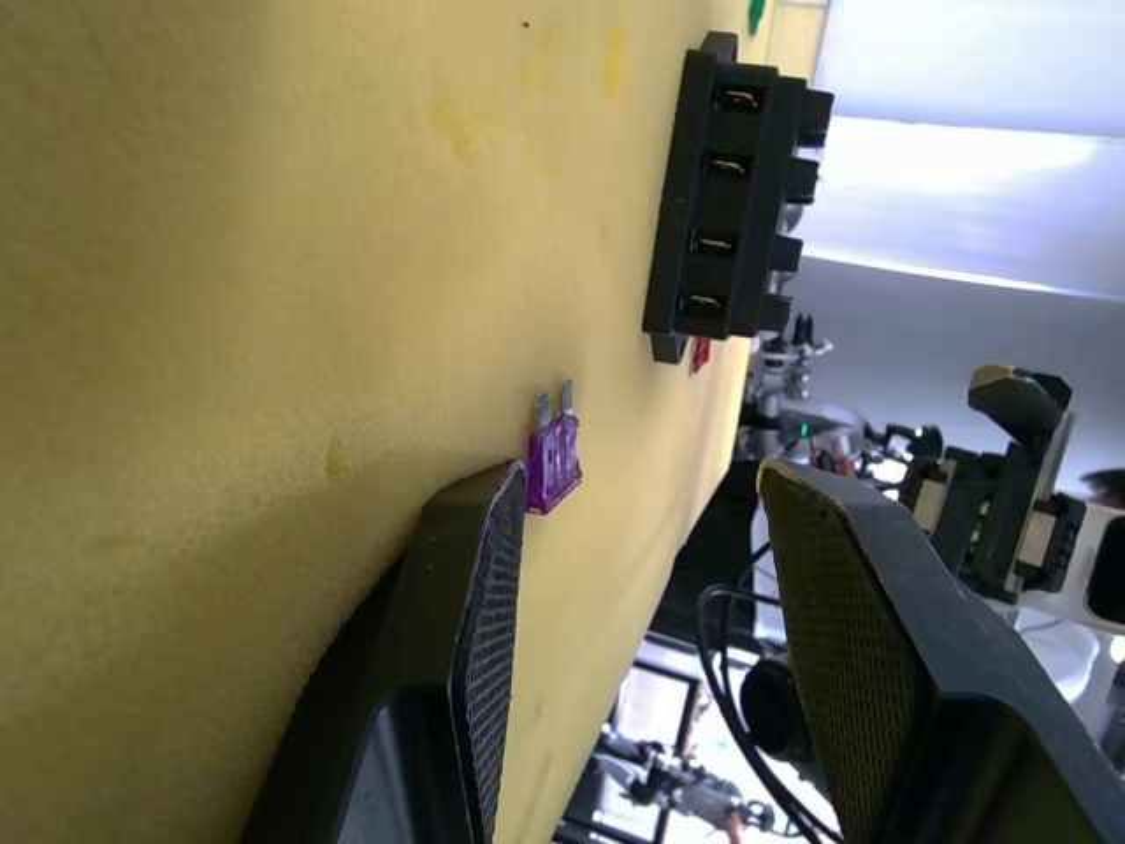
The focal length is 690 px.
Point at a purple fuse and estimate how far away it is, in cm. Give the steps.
Pixel: (554, 459)
Edges: (551, 395), (555, 507)
Apparent size = sqrt((555 - 551)^2 + (507 - 395)^2) = 112 px
True size ≈ 2.0 cm
Depth = focal length * true size / apparent size = 690 * 2.0 / 112 = 12.3 cm
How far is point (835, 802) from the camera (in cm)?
7.1
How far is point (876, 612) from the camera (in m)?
0.062
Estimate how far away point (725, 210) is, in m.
0.176
